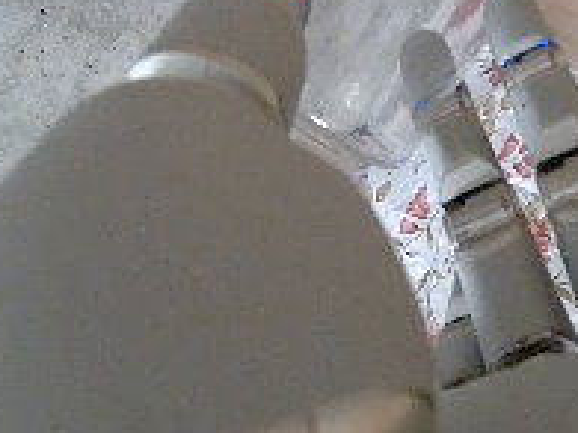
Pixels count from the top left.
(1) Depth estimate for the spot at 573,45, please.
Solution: 22.3 in.
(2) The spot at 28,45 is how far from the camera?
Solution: 29.8 in.
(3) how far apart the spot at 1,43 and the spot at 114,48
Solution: 4.3 in.
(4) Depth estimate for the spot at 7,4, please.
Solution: 28.7 in.
